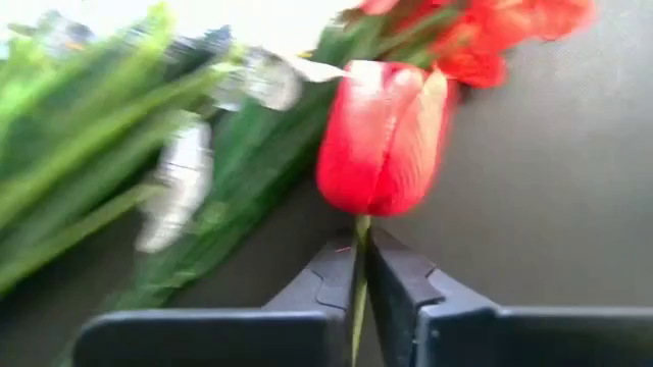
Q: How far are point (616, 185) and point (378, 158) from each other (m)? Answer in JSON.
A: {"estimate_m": 0.11}
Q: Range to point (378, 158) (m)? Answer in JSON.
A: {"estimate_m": 0.08}
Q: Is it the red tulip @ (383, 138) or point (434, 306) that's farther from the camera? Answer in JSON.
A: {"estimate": "red tulip @ (383, 138)"}
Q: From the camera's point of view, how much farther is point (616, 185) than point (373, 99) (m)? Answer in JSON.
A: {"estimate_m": 0.04}
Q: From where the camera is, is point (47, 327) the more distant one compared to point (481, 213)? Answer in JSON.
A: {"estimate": false}
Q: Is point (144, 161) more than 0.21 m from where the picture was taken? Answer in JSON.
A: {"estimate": false}
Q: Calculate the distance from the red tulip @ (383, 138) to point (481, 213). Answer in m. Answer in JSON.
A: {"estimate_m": 0.06}
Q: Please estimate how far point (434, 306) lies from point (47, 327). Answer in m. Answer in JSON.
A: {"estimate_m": 0.11}
